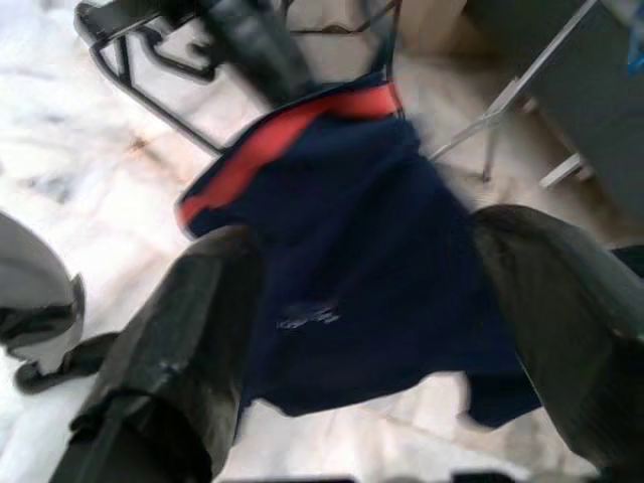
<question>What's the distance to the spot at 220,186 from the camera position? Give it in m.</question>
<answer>The spot at 220,186 sits about 0.180 meters away.</answer>
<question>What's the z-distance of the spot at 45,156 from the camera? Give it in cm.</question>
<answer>Somewhere near 97.5 centimeters.</answer>
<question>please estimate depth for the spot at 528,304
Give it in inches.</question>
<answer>3.1 inches from the camera.</answer>
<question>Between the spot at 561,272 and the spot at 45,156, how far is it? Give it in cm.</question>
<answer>Somewhere around 116.7 centimeters.</answer>
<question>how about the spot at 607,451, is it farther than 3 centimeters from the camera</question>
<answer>Yes.</answer>
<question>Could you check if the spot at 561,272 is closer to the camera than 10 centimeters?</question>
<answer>Yes.</answer>
